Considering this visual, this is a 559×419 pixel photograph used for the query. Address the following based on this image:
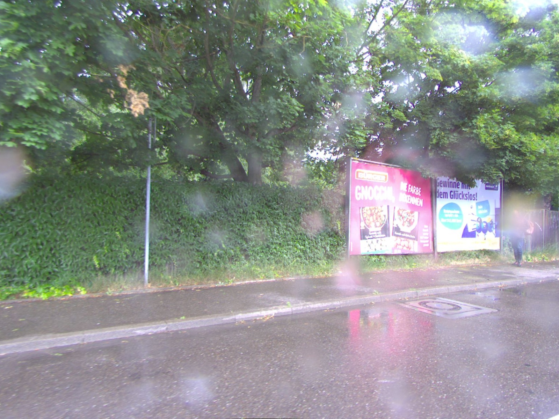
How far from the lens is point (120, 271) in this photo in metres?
6.91

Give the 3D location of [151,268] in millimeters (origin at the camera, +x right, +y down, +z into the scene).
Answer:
(-2699, 1189, 7126)

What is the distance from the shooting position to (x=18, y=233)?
19.7 feet

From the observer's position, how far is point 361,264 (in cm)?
960

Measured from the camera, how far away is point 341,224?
10.00 metres

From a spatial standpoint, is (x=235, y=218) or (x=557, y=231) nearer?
(x=235, y=218)

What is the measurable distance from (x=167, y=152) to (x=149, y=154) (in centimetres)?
70

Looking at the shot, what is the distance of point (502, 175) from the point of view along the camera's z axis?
387 inches

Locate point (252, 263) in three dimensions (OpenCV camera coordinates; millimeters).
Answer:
(-652, 1221, 8102)

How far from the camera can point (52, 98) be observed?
13.1ft

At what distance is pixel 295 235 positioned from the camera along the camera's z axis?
8.94 m

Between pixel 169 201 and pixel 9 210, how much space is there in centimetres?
278

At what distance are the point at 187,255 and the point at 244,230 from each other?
4.84ft

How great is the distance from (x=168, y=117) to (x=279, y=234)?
14.7ft

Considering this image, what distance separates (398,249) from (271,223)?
14.9ft

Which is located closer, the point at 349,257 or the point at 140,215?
the point at 140,215

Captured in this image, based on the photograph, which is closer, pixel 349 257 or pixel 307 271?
pixel 307 271

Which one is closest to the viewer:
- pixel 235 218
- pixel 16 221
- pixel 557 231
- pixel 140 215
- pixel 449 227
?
pixel 16 221

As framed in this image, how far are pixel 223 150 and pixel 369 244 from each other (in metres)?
5.19

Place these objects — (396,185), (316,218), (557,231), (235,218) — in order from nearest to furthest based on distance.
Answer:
1. (235,218)
2. (316,218)
3. (396,185)
4. (557,231)

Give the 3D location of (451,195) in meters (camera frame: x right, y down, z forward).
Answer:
(6.02, -0.48, 12.30)

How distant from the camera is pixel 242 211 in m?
8.36

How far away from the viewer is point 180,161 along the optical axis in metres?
7.13
